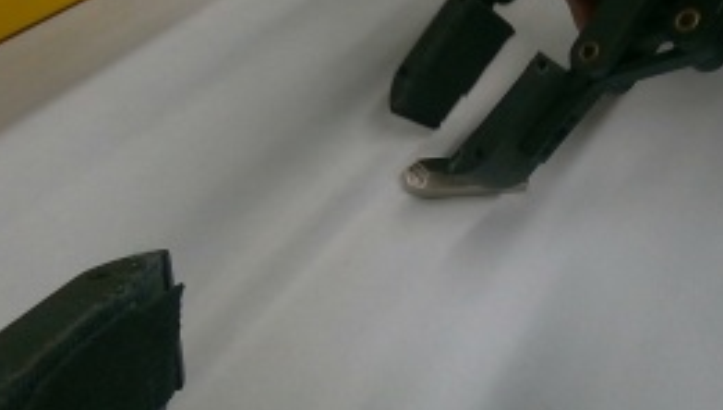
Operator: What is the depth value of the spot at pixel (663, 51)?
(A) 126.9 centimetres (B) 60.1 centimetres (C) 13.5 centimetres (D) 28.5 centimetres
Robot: (C)
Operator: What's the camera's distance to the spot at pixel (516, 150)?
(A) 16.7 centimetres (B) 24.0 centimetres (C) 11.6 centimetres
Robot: (A)
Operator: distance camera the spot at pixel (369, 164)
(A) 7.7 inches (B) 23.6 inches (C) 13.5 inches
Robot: (A)
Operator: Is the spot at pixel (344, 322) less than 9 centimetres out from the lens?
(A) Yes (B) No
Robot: (B)
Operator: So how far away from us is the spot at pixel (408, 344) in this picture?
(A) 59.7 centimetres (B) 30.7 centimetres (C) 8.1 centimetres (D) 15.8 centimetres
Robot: (D)
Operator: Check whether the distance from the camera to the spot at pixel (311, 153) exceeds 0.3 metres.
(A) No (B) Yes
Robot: (A)
